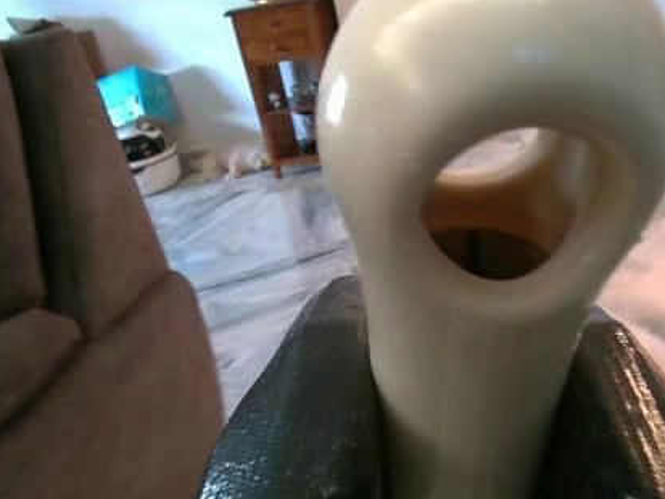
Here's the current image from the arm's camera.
Estimate the camera's range to the surface at [458, 412]. [centimetres] 6.3 cm
Report the depth value at the surface at [61, 496]. [centimetres] 81.5 cm
Straight-line distance, the surface at [61, 496] to the surface at [631, 350] in centimetres? 86.7 cm
i need the depth for the surface at [631, 350]
[centimetres] 7.4 cm
